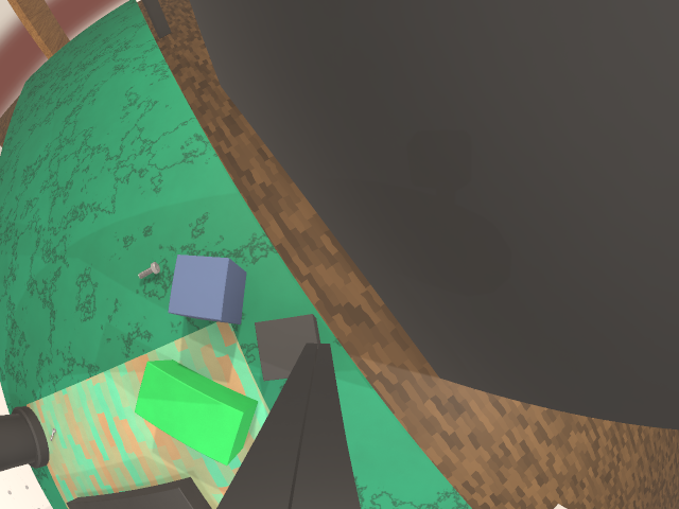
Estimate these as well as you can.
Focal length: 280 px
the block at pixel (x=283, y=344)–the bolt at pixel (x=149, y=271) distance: 0.16 m
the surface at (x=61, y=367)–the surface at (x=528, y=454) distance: 1.32 m
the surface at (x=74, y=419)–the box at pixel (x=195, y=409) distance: 0.22 m
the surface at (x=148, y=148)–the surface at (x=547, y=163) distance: 0.42 m
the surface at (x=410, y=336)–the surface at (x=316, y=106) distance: 0.70 m
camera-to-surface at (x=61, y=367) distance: 0.20 m
